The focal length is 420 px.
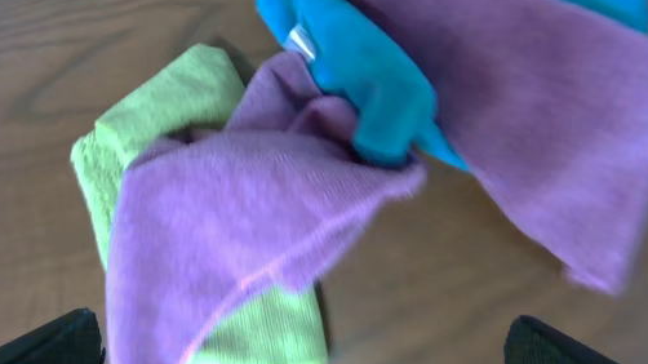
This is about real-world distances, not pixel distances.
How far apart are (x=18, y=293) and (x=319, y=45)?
27.5 centimetres

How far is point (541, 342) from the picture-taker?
3.21 inches

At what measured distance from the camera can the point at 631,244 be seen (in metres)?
0.237

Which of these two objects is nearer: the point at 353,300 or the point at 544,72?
the point at 544,72

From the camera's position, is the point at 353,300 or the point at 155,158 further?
the point at 353,300

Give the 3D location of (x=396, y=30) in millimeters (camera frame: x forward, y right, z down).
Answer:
(249, 42, -88)

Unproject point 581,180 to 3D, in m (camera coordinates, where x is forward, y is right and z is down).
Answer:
(0.226, 0.135, -0.001)

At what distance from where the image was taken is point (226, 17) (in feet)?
1.007

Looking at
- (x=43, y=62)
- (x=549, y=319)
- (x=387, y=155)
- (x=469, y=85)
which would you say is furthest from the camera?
(x=43, y=62)

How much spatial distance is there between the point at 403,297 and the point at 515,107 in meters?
0.129

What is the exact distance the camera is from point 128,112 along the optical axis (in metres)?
0.243

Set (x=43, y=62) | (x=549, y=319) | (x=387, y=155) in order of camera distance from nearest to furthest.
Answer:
(x=387, y=155) → (x=549, y=319) → (x=43, y=62)

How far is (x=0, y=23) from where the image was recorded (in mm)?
324

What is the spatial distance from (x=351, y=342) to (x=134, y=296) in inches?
5.28

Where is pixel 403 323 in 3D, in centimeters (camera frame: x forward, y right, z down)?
(26.3, 5.0, 8.9)

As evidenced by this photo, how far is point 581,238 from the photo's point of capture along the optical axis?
23.6cm

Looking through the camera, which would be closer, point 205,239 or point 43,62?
point 205,239

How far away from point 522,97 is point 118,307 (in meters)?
0.242

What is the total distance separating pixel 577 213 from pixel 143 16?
0.320 m

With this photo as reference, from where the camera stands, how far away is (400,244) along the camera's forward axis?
0.271m

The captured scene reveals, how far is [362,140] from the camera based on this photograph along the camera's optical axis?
0.702 feet

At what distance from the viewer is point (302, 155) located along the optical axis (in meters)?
0.210

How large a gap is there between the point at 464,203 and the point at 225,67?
179 millimetres
